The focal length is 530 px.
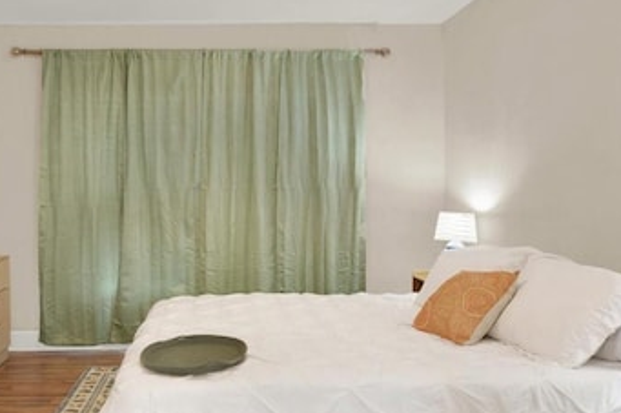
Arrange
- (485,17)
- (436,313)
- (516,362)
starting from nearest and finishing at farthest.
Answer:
(516,362)
(436,313)
(485,17)

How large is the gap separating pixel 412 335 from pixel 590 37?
1666 millimetres

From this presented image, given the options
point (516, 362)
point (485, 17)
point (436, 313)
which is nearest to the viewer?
point (516, 362)

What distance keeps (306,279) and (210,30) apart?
2.03 metres

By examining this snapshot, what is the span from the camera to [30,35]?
3738mm

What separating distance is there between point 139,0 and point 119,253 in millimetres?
1811

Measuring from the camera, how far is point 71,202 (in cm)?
376

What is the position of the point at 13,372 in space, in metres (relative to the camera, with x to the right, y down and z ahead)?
(-1.99, 1.12, 3.28)

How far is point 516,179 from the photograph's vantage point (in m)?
3.44

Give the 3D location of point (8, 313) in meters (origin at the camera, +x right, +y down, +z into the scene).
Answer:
(-2.20, 0.79, 3.56)

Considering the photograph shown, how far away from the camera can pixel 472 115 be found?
3.92 meters

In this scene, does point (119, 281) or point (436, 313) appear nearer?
point (436, 313)

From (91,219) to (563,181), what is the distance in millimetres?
3002

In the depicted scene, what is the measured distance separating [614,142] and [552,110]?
0.45m

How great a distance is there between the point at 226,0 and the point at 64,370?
8.97 ft

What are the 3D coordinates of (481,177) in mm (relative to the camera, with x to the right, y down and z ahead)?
(1089, -195, 3819)

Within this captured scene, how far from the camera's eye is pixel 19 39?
372cm

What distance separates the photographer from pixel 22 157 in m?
3.75

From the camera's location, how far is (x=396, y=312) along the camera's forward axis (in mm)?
2858

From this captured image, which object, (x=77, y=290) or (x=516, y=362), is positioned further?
(x=77, y=290)

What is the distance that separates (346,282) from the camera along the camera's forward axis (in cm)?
417

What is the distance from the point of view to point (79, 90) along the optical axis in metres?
3.76

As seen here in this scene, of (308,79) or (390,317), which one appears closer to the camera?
(390,317)
